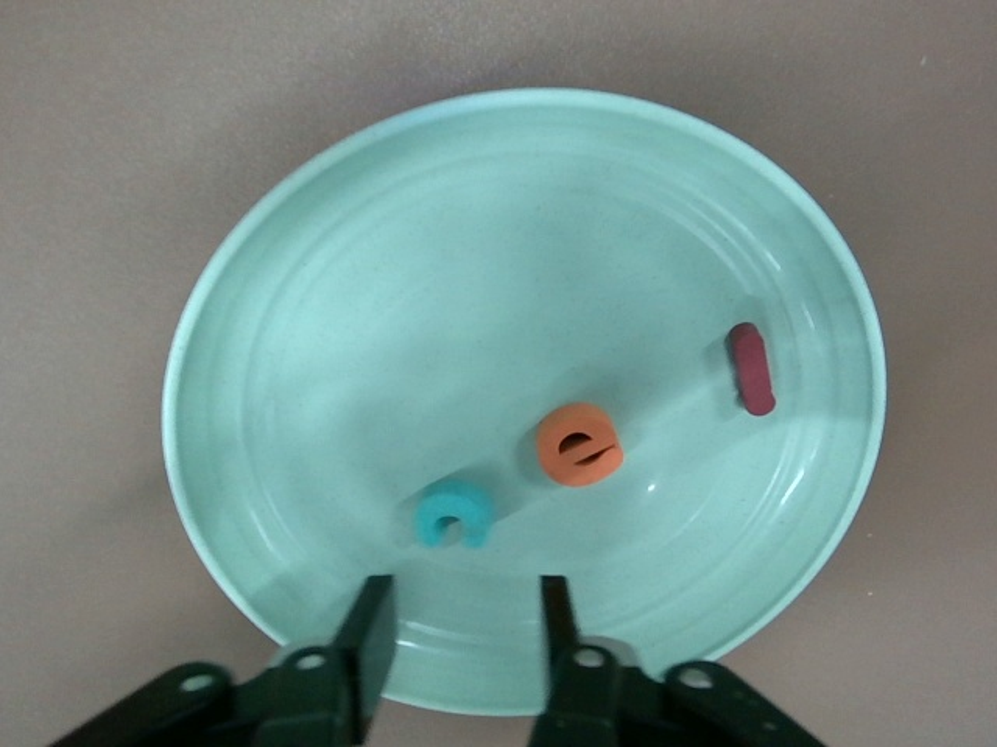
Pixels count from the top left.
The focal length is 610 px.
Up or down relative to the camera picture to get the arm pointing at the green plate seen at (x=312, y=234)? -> Up.
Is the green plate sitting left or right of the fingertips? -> Left.
